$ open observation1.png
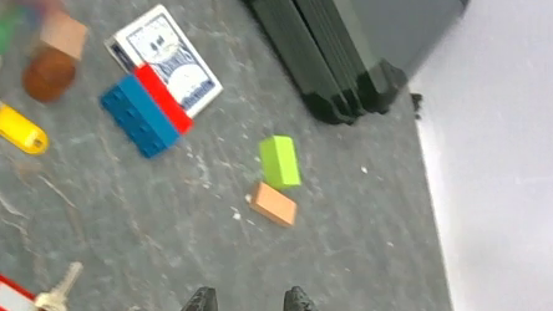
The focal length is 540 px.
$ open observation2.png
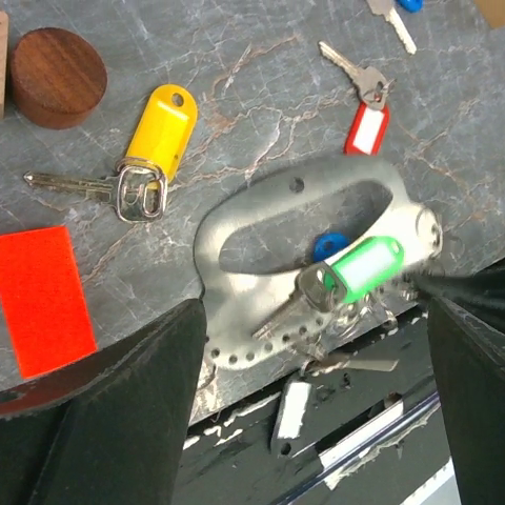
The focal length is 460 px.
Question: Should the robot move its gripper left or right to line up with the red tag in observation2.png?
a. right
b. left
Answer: a. right

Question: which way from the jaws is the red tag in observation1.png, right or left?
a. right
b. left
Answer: b. left

